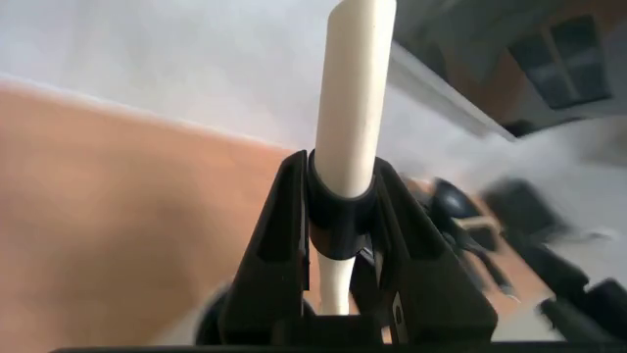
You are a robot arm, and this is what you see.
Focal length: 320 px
How far does the camera sit from pixel 584,182?
roughly 56.1 inches
How much distance separates the camera from pixel 102,188?
roughly 19.2 inches
please estimate depth for pixel 122,231
roughly 18.4 inches
How big is the depth gap between pixel 14,68 and pixel 43,303?
roughly 5.9 inches
the depth at pixel 86,77?
roughly 22.1 inches
Need depth of pixel 93,237 from the camera.
roughly 17.1 inches
